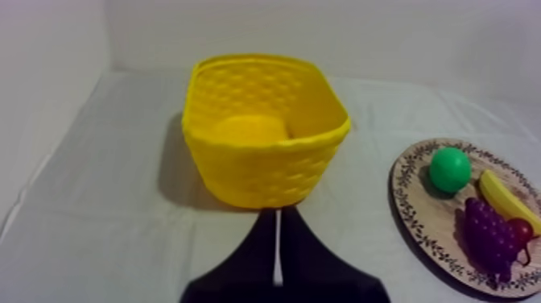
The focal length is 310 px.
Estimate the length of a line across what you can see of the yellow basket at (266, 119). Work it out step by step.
Real span ~ 17.2 cm
Edges: (183, 131), (348, 131)
Span in pixels = 348 - 183 = 165 px
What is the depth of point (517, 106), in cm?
70.8
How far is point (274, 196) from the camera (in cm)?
35.9
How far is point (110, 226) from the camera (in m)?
0.339
